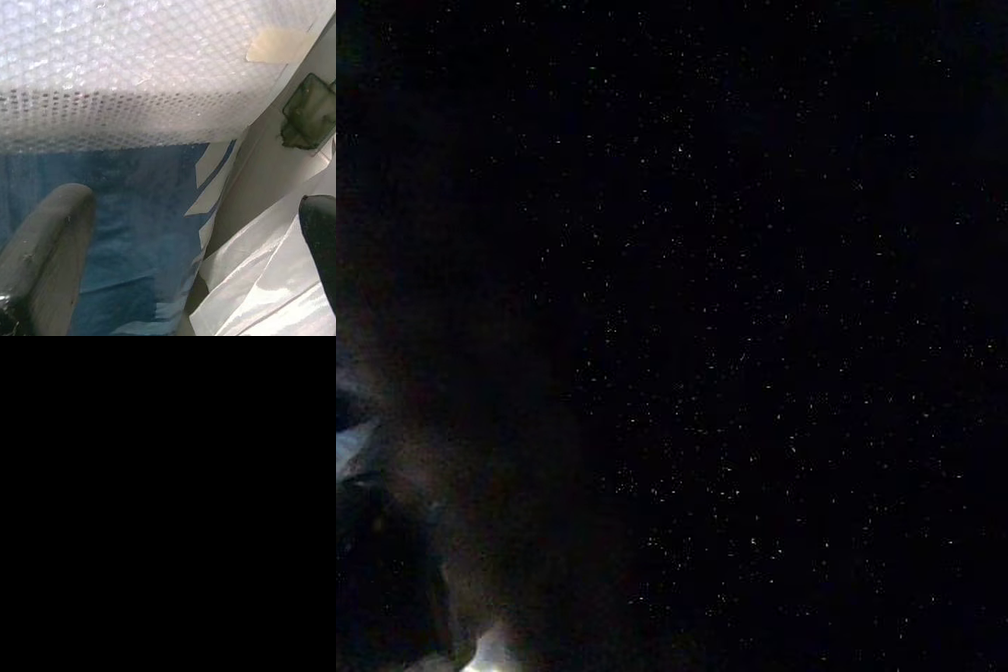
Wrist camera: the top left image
The blue panel at (x=124, y=223) lies at roughly 0.357 metres from the camera.
The point at (x=124, y=90) and the blue panel at (x=124, y=223) sit about 0.170 metres from each other.
The point at (x=314, y=207) lies at roughly 0.093 metres from the camera.
